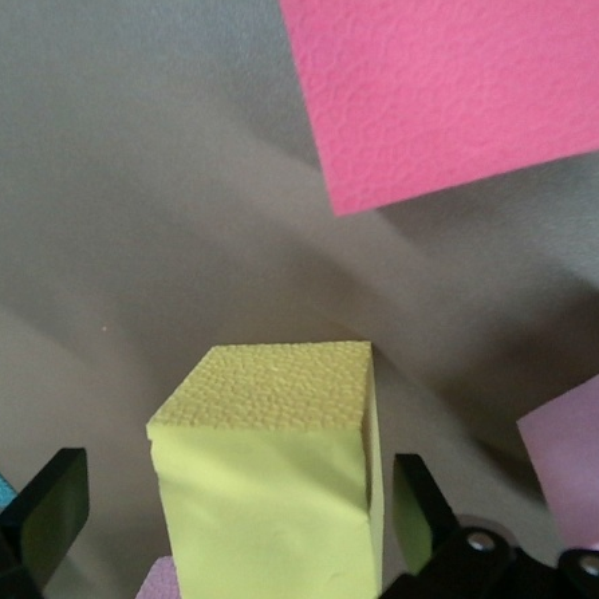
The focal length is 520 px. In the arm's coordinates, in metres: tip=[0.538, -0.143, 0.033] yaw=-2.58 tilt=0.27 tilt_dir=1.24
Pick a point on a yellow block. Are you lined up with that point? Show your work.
Yellow block: at (264, 452)
Spot straight below the gripper: (241, 479)
Error right in the picture ≈ 0.013 m
Error up in the picture ≈ 0.025 m
Picture right, in the arm's axes = (cos(yaw), sin(yaw)) = (cos(-2.58), sin(-2.58)) = (-0.846, -0.533)
Picture up, in the arm's axes = (-sin(yaw), cos(yaw)) = (0.533, -0.846)
Move = error right × picture right + error up × picture up = 0.013 × (-0.846, -0.533) + 0.025 × (0.533, -0.846) = (0.002, -0.028) m
Goal = tip + move = (0.538, -0.143) + (0.002, -0.028) = (0.540, -0.171) m
Length of the move = √(0.002² + (-0.028)²) = 0.028 m
Lined up (within 0.02 m)? 0.028 ≥ 0.02, so no
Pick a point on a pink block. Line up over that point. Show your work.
Pink block: at (452, 70)
Spot straight below the gripper: (241, 479)
Error right in the picture ≈ 0.054 m
Error up in the picture ≈ 0.116 m
Picture right, in the arm's axes = (cos(yaw), sin(yaw)) = (cos(-2.58), sin(-2.58)) = (-0.846, -0.533)
Picture up, in the arm's axes = (-sin(yaw), cos(yaw)) = (0.533, -0.846)
Move = error right × picture right + error up × picture up = 0.054 × (-0.846, -0.533) + 0.116 × (0.533, -0.846) = (0.016, -0.127) m
Goal = tip + move = (0.538, -0.143) + (0.016, -0.127) = (0.554, -0.270) m
Length of the move = √(0.016² + (-0.127)²) = 0.128 m
Lined up already (within 0.02 m)? 0.128 ≥ 0.02, so no
